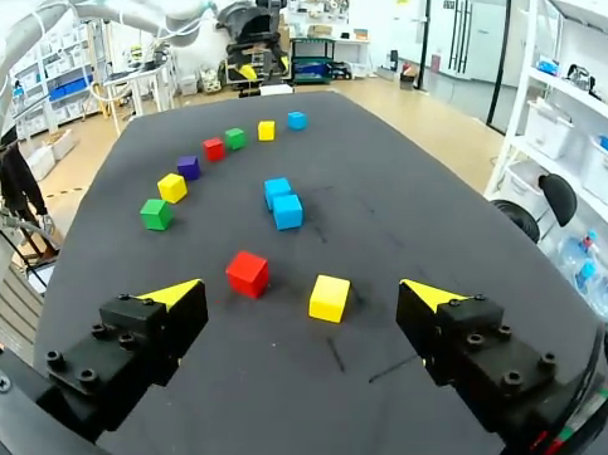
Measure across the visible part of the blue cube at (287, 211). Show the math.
True size ≈ 4.0 cm
Edge pixels: (284, 195), (290, 227)
Apparent size = √((290 - 284)² + (227 - 195)²) = 33 px
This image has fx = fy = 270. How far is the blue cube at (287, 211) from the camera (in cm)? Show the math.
Distance = focal length × true size / apparent size = 270 × 4.0 / 33 = 32.7 cm
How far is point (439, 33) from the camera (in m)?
3.311
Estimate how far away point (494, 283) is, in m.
0.251
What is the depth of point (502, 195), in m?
1.331
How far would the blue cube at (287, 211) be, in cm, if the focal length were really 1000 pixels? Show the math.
Distance = focal length × true size / apparent size = 1000 × 4.0 / 33 = 121.2 cm
